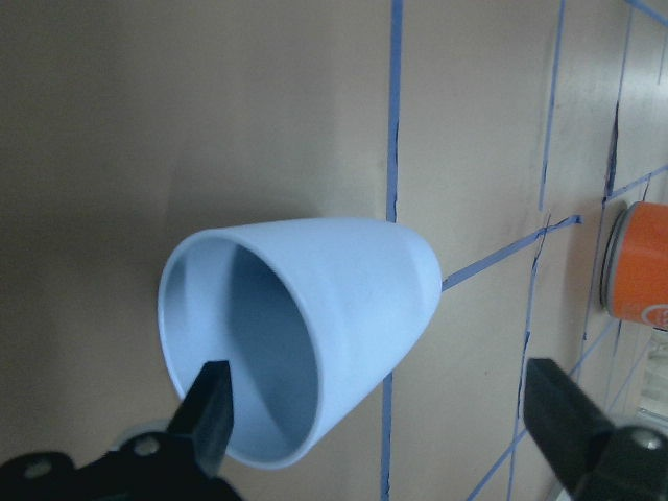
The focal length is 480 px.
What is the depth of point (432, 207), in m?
0.31
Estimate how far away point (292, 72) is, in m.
0.20
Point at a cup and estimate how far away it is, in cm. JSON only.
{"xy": [314, 307], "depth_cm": 14.7}
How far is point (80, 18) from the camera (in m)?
0.14
